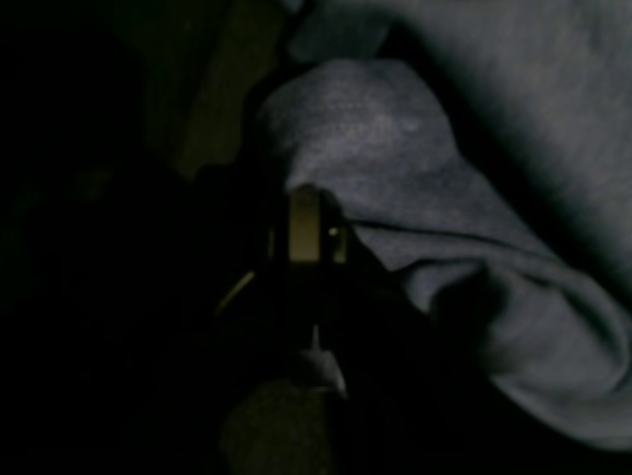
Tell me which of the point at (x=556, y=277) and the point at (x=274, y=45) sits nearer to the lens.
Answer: The point at (x=274, y=45)
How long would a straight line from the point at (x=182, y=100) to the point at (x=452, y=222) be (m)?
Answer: 0.101 meters
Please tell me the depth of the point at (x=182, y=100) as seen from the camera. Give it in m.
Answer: 0.117 meters
